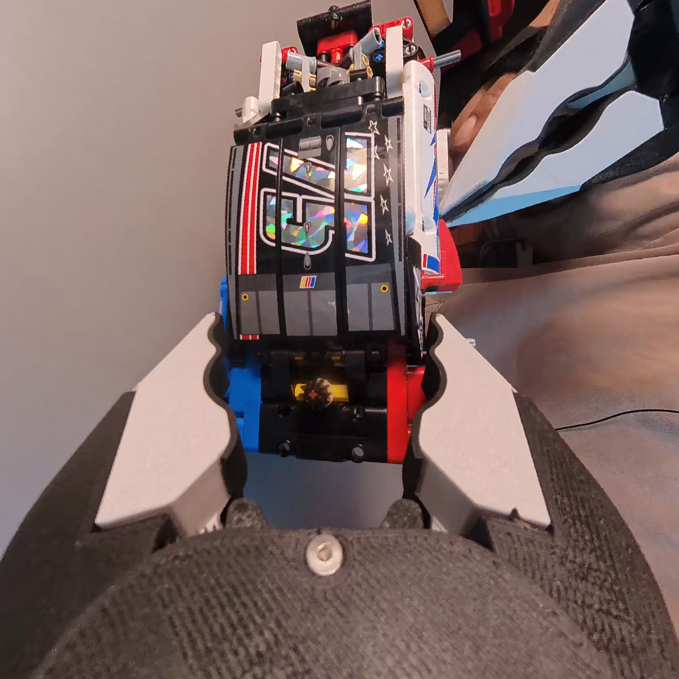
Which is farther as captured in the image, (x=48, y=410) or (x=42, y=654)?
(x=48, y=410)

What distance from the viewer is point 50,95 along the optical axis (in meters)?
0.13

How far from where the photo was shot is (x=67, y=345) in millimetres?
124

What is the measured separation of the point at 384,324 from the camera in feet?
0.38

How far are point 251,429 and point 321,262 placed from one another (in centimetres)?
7.6

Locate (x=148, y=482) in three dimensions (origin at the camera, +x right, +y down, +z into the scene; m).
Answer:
(-0.039, 0.029, 0.063)

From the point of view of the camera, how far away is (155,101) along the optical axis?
6.45 inches

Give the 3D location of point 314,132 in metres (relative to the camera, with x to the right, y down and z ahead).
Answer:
(-0.010, -0.083, 0.125)

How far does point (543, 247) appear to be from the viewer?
39.6cm

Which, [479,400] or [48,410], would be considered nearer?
[479,400]

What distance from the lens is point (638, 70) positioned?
15.3 cm

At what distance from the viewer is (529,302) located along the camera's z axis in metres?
0.35

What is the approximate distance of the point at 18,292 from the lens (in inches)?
4.51

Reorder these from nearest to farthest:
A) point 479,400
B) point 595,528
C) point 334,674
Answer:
point 334,674 < point 595,528 < point 479,400

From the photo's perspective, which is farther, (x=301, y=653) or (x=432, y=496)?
(x=432, y=496)

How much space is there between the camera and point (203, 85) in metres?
0.19

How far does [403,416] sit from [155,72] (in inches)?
8.58

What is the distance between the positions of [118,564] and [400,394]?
9.6 centimetres

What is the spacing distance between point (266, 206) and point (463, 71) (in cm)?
115.5

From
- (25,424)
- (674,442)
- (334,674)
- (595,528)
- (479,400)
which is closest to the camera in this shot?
(334,674)

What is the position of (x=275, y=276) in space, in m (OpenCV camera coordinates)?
(-0.026, -0.025, 0.124)

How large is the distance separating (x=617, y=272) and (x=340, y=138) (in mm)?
326

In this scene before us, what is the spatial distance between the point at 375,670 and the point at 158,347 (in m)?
0.15
